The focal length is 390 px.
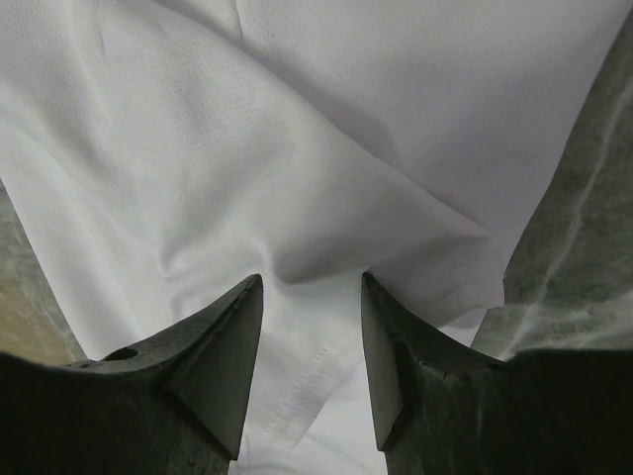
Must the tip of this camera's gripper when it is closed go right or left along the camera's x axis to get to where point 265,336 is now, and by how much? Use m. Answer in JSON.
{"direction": "left", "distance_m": 0.023}

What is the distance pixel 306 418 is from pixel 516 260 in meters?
0.139

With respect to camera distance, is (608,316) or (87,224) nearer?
(608,316)

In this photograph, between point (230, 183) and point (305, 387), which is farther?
point (305, 387)

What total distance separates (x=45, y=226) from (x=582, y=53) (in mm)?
230

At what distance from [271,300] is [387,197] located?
0.244 feet

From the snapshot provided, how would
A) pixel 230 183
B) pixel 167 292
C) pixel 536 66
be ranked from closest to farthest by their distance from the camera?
pixel 536 66, pixel 230 183, pixel 167 292

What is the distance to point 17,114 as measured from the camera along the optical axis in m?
0.149

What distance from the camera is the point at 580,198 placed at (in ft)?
0.347

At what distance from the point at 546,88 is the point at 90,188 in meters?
0.170

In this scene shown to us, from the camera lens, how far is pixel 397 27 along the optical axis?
0.096 m

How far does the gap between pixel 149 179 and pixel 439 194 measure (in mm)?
109

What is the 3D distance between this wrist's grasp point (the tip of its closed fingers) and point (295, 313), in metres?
0.026

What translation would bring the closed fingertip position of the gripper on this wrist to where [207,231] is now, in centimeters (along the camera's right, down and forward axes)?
(-4.2, -2.0, 0.9)

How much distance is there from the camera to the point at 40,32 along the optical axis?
0.129m

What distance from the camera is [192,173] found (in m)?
0.140

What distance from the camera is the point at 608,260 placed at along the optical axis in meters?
0.113

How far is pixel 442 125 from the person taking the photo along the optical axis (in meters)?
0.105

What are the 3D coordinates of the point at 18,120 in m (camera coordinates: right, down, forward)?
(-0.122, -0.046, 0.153)

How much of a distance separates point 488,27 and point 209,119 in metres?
0.085

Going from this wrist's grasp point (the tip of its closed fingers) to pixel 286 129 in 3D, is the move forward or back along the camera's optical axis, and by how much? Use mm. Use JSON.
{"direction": "back", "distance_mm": 28}

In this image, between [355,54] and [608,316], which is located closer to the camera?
[355,54]

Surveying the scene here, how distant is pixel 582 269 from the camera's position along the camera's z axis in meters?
0.118

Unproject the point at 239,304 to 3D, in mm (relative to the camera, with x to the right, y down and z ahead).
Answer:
(-24, 20, 111)

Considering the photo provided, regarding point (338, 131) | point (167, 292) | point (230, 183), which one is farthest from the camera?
point (167, 292)

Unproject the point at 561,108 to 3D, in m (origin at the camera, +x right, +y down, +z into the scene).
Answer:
(0.059, -0.032, 0.095)

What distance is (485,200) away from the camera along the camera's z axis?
114 millimetres
